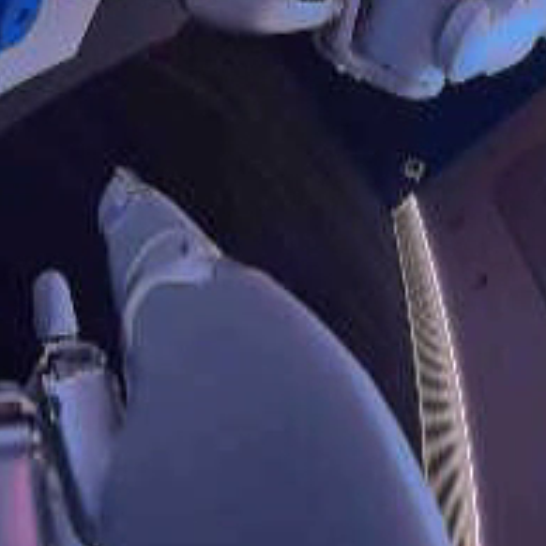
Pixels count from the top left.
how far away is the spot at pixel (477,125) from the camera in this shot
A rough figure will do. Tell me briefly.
Looks like 2.6 m.
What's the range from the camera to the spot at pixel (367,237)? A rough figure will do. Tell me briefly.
That's 2.3 m.
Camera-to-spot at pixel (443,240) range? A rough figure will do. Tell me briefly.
Maybe 2.5 m.
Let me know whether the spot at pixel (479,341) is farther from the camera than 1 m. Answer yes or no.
yes
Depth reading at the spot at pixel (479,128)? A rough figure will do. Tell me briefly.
2.6 m.
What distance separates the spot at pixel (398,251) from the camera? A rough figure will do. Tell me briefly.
Depth: 2.8 m.
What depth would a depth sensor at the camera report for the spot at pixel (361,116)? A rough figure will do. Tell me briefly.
2.7 m or so.
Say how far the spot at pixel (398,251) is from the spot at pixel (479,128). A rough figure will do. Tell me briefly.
0.9 m
